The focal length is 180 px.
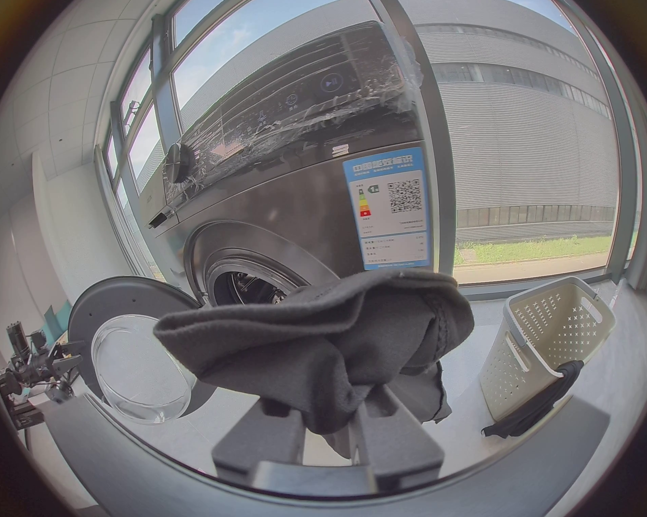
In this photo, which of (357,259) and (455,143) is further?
(455,143)

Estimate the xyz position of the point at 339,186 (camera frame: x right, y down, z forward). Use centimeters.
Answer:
(1.4, -6.3, 14.7)

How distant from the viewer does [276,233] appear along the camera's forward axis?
0.645 ft

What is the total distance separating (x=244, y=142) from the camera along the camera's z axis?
145mm

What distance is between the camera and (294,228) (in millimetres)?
185

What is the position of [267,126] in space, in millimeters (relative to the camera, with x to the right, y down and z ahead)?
(-50, -119, 131)

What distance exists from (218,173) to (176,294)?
1.092ft

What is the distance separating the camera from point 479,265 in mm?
663

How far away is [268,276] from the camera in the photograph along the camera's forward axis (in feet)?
0.805

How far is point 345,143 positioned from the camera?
0.414ft

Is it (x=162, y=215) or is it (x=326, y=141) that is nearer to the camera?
(x=326, y=141)

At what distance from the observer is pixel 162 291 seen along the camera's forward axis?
31.3 centimetres

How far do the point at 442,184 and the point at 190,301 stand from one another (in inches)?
20.18

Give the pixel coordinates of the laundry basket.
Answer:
[541,336]

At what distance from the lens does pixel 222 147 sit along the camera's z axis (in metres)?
0.157

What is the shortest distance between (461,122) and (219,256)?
84.5 cm

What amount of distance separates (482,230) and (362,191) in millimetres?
790

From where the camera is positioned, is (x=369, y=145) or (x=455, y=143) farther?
(x=455, y=143)
